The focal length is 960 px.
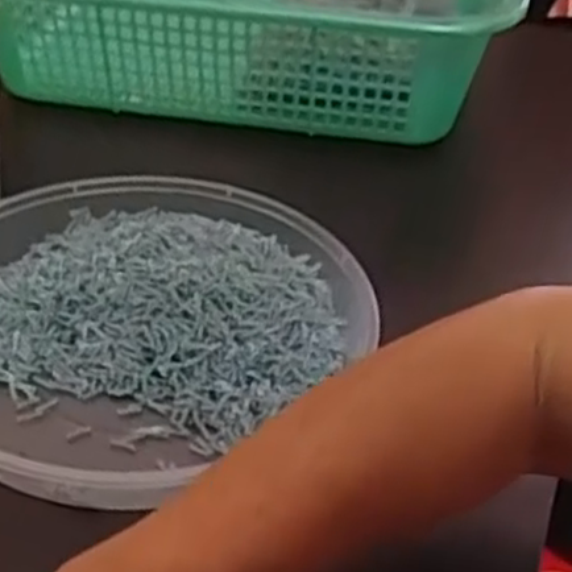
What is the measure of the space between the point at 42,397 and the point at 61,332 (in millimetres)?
40

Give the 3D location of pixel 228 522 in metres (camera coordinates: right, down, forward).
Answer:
(-0.018, 0.075, 0.299)

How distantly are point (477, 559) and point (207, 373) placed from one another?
155 millimetres

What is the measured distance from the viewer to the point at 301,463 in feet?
1.047

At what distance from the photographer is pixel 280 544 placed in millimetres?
301

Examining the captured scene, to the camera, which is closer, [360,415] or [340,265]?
[360,415]

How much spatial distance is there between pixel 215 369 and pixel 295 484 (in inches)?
6.53

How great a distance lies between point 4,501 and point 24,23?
1.203 ft

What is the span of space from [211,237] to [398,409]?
0.215 meters

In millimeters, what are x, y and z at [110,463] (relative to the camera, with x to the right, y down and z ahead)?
(-81, 82, 436)

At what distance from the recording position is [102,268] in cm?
50.7

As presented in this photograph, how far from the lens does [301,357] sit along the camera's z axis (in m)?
0.477

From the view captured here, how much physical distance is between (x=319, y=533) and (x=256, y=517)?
23mm

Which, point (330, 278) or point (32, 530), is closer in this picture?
point (32, 530)

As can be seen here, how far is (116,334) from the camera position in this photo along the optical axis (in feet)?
1.577

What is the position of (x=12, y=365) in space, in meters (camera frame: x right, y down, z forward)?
(-0.136, 0.039, 0.472)

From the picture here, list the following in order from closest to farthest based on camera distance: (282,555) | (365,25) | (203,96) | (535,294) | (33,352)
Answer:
1. (282,555)
2. (535,294)
3. (33,352)
4. (365,25)
5. (203,96)

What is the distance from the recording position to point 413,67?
2.054 ft

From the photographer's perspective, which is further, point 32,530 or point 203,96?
point 203,96

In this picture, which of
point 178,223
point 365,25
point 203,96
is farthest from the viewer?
point 203,96

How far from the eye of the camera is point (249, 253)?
0.516 metres

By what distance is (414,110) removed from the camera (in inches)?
25.68

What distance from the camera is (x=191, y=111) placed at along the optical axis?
0.684m
